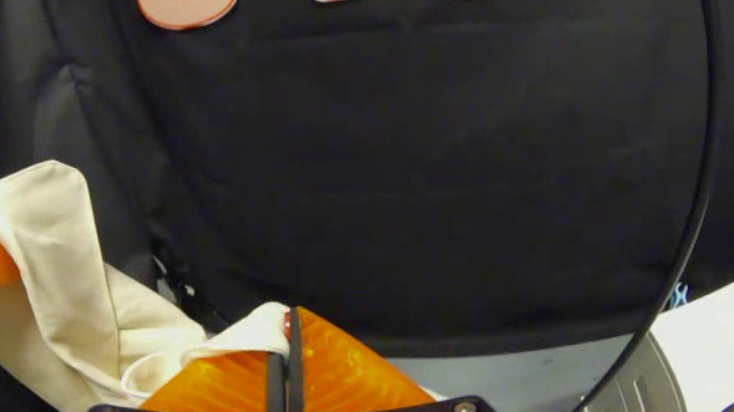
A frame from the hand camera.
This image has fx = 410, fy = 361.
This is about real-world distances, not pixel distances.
Query: Based on this photo, what's the distance between the point at (329, 92) and the point at (340, 136)?
Result: 0.114 m
Query: Depth to the point at (583, 76), please.
Result: 0.766 m
Query: Estimate the distance between the camera and the point at (369, 50).
Result: 0.781 m
Query: Order the point at (329, 92) and the point at (252, 209) by distance to the camera: which is closest?
Result: the point at (329, 92)
Query: I want to know how far the point at (340, 136) is from the camera.
Result: 0.881 m
